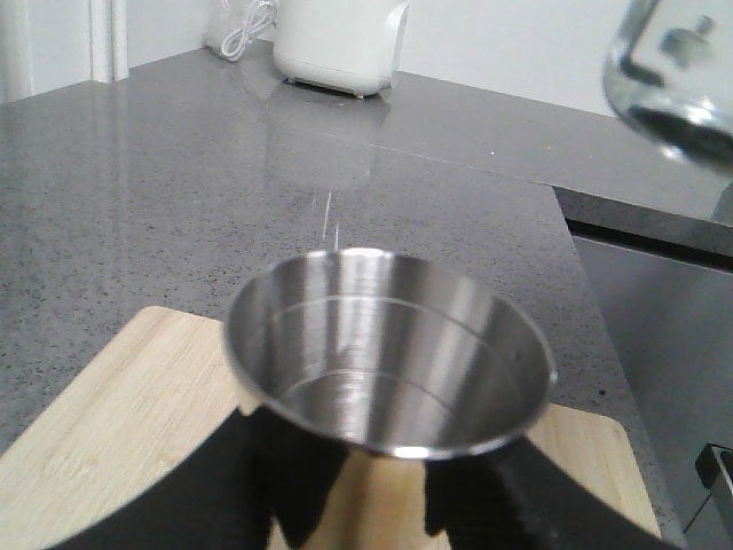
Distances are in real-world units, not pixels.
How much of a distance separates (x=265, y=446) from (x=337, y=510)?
15mm

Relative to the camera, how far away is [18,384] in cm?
28.2

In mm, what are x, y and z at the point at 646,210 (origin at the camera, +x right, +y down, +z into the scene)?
(356, -53, 725)

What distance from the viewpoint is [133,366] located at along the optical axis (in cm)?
28.4

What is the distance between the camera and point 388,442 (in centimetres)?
14.9

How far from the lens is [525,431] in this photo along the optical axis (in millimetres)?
92

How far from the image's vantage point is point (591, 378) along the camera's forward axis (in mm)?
376

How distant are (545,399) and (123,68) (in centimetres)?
82.1

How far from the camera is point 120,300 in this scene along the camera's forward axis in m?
0.356

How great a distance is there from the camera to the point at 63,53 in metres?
0.689

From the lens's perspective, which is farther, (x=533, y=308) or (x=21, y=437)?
(x=533, y=308)

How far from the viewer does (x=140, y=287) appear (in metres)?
0.373

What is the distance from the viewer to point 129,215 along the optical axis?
0.453 metres

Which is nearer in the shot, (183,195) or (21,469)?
(21,469)

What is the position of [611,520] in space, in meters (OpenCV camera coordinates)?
(0.031, 0.034, 0.073)

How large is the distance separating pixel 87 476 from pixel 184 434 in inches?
1.60

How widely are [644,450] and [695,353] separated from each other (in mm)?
573

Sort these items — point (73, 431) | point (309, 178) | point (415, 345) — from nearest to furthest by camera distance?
point (415, 345) < point (73, 431) < point (309, 178)

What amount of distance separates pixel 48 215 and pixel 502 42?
97.5cm

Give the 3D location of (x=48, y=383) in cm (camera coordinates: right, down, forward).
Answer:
(-16.0, 6.6, 28.6)

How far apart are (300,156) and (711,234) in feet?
1.736

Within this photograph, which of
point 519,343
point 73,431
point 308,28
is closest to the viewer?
point 519,343
